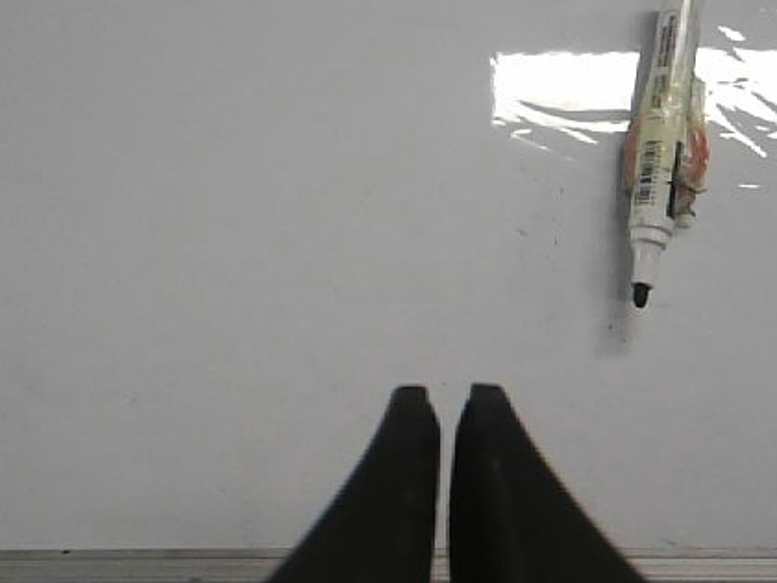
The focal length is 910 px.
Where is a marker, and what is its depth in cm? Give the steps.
Position in the image: (661, 193)
Endpoints: (630, 128), (702, 128)
Apparent span = 702 − 630 = 72 px
Real span ≈ 2.5 cm
Depth = focal length × real span / apparent span = 910 × 2.5 / 72 = 31.6 cm
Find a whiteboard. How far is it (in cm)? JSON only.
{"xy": [243, 80], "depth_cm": 34.7}
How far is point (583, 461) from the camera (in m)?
0.296
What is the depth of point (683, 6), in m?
0.327
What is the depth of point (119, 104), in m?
0.343
